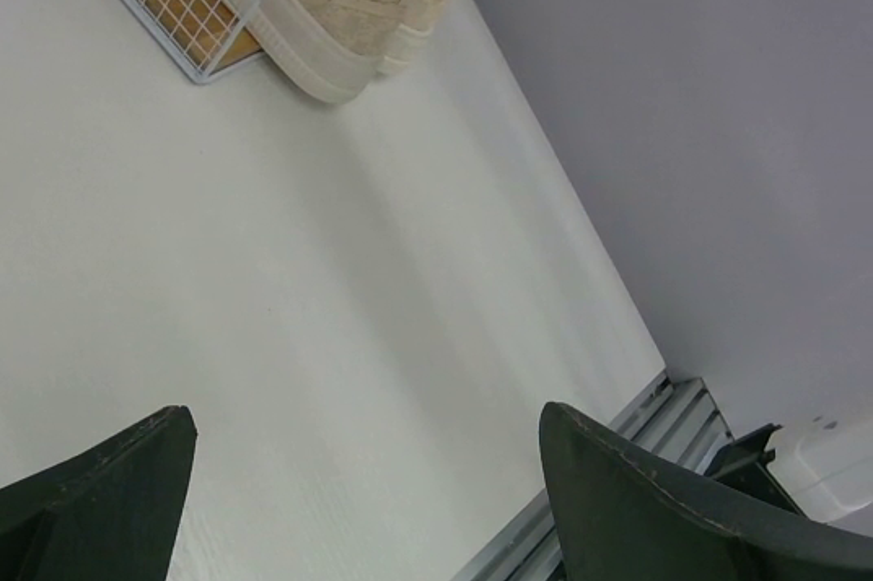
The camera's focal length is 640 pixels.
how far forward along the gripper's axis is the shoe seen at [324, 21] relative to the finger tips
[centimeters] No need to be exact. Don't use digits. thirty-six centimetres
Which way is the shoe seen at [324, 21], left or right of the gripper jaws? left
